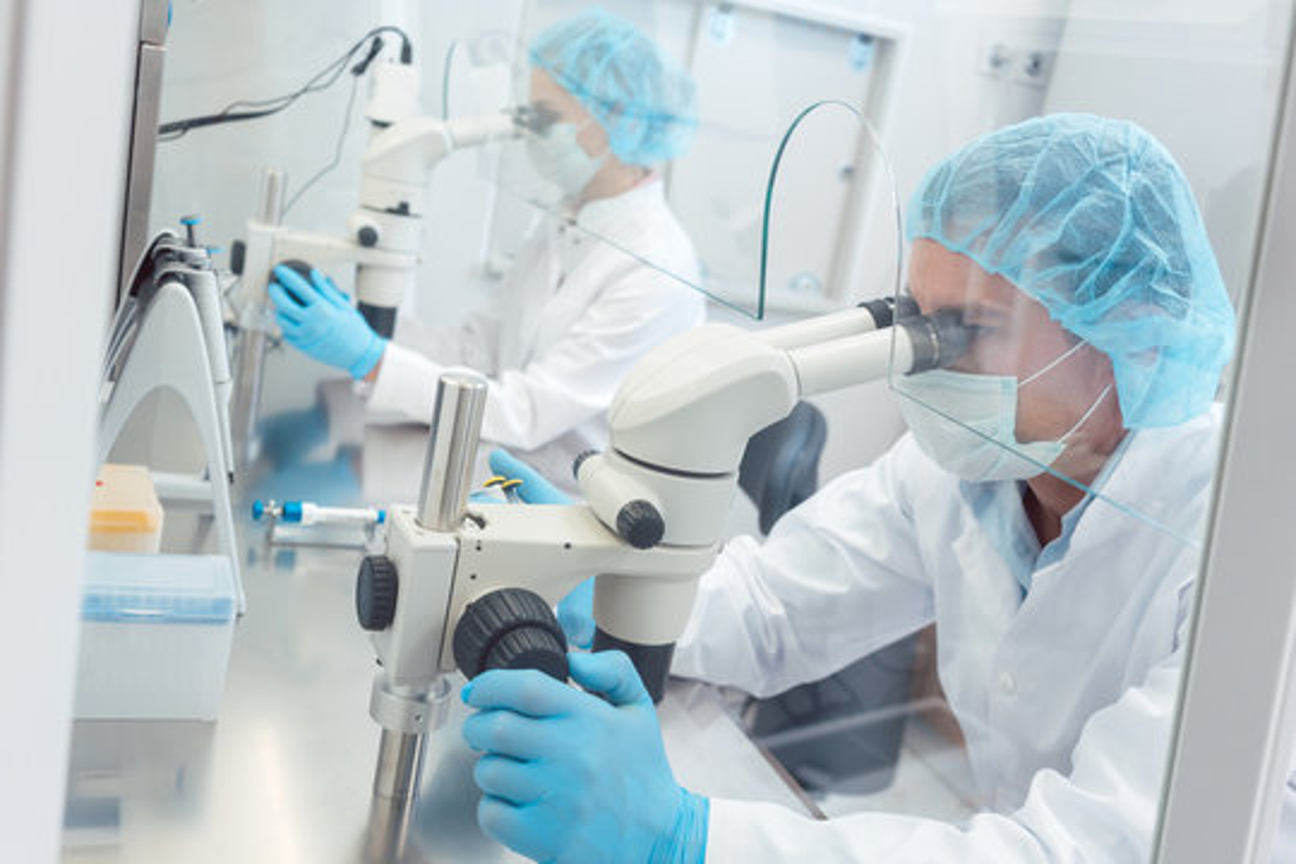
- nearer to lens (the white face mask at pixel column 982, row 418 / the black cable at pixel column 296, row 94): the white face mask
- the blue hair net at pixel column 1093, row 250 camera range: 120 cm
